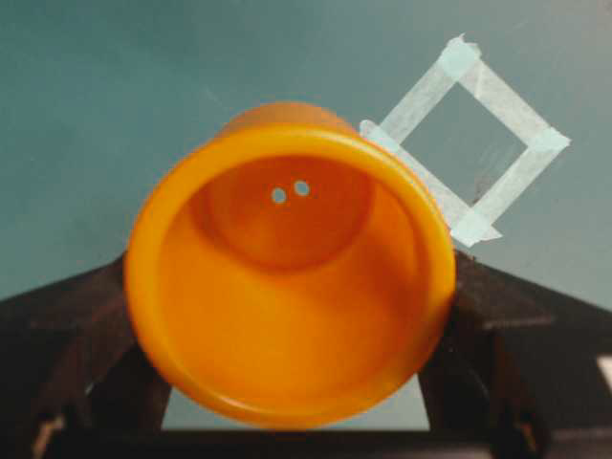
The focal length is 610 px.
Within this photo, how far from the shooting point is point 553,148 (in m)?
0.253

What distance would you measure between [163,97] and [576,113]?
0.168m

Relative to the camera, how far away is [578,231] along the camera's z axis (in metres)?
0.263

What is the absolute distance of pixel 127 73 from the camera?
23.7 centimetres

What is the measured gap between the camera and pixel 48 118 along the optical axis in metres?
0.239

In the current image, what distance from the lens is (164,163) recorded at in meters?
0.246

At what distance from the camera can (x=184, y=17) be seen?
0.233 m

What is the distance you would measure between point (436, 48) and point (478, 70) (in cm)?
1.9

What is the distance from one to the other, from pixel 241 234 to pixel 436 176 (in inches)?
4.63

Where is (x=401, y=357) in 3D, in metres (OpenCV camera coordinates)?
(0.020, 0.025, 0.117)

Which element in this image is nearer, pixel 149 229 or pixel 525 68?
pixel 149 229

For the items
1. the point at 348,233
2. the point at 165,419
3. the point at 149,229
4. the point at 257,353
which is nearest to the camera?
the point at 149,229

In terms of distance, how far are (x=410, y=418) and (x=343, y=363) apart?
0.170m

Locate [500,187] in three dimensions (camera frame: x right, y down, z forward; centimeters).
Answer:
(8.6, -1.6, 25.6)

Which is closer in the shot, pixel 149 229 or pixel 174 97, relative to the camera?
pixel 149 229

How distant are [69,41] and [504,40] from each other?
17.0 centimetres

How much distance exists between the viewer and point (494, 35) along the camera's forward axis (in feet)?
0.788

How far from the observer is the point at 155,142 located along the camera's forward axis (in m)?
0.244

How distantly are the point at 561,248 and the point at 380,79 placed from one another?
109mm

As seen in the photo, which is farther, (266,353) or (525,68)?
(525,68)

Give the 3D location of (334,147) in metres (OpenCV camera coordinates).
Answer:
(0.006, -0.013, 0.099)

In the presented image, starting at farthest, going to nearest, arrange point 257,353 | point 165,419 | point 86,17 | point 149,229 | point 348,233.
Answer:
point 165,419
point 86,17
point 348,233
point 257,353
point 149,229

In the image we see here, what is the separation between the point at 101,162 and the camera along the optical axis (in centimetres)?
24.4
